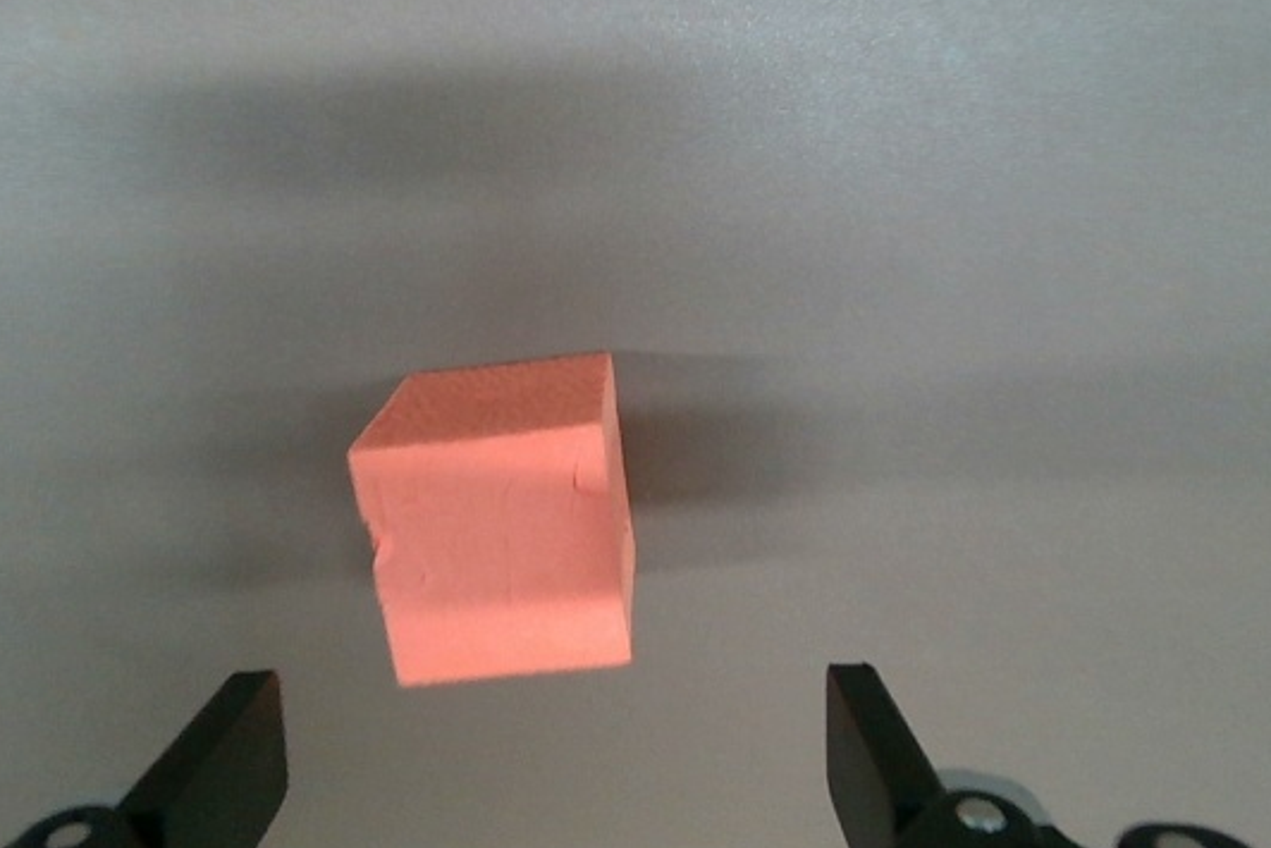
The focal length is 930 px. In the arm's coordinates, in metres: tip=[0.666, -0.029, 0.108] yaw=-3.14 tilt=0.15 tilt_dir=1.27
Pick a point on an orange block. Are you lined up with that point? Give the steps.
Orange block: at (486, 469)
Spot straight below the gripper: (579, 543)
Offset right in the picture ~ -0.021 m
Offset up in the picture ~ 0.019 m
Picture right, in the arm's axes = (cos(yaw), sin(yaw)) = (cos(-3.14), sin(-3.14)) = (-1.000, -0.002)
Picture up, in the arm's axes = (-sin(yaw), cos(yaw)) = (0.002, -1.000)
Move = offset right * picture right + offset up * picture up = -0.021 * (-1.000, -0.002) + 0.019 * (0.002, -1.000) = (0.021, -0.019) m
Goal = tip + move = (0.666, -0.029) + (0.021, -0.019) = (0.687, -0.048) m
Length of the move = sqrt(0.021**2 + (-0.019)**2) = 0.028 m
Lined up (within 0.02 m)? 0.028 >= 0.02, so no
